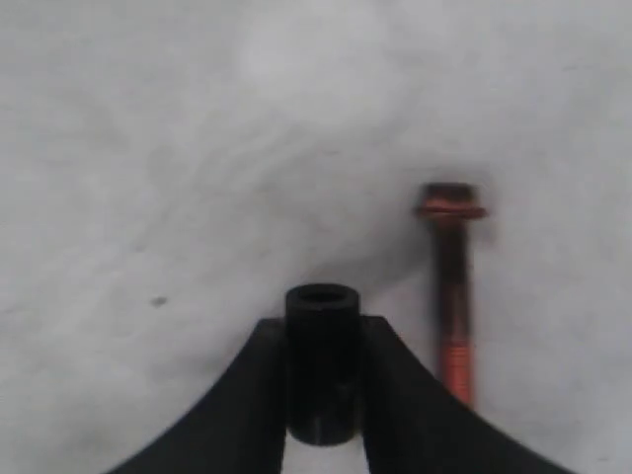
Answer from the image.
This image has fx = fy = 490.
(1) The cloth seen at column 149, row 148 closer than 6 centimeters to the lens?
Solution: nope
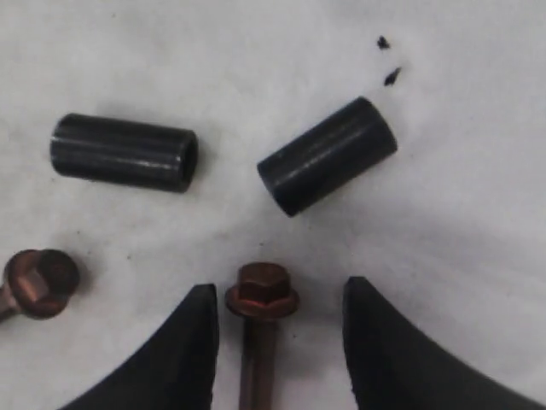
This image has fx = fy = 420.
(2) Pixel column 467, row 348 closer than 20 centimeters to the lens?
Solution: yep
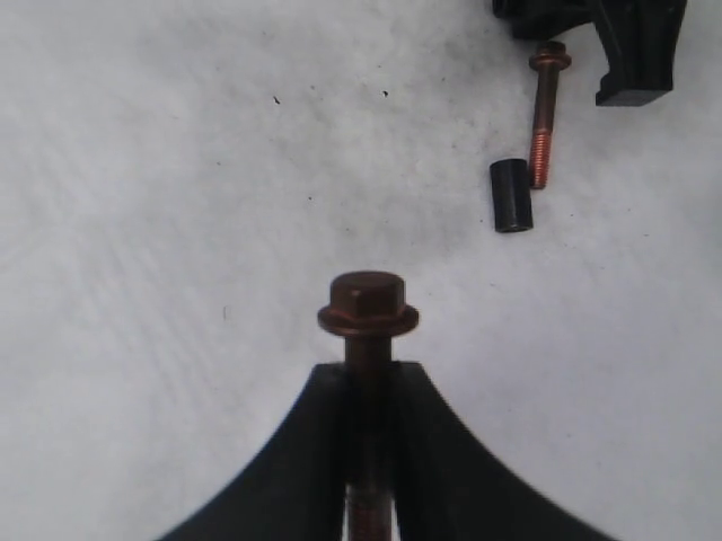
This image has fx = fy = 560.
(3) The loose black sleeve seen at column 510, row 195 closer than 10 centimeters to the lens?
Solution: nope
